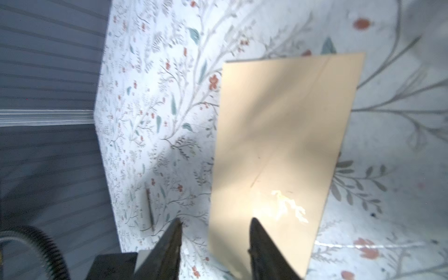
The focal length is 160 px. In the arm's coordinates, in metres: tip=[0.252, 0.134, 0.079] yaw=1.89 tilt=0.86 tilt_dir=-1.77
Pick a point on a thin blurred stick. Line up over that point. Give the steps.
Thin blurred stick: pixel (150, 211)
Spot straight below the gripper: (267, 191)
Gap right in the image ≈ -0.276 m
Gap up in the image ≈ -0.126 m
Image right, in the arm's axes = (cos(yaw), sin(yaw)) = (cos(1.89), sin(1.89)) = (-0.314, 0.949)
Image up, in the arm's axes = (-sin(yaw), cos(yaw)) = (-0.949, -0.314)
Move = gap right * image right + gap up * image up = -0.276 * (-0.314, 0.949) + (-0.126) * (-0.949, -0.314) = (0.206, -0.222) m
Target = tip + move = (0.252, 0.134) + (0.206, -0.222) = (0.458, -0.088) m
Length of the move = sqrt(0.206^2 + (-0.222)^2) = 0.303 m
Lined up before the move (within 0.02 m)? 0.303 >= 0.02, so no
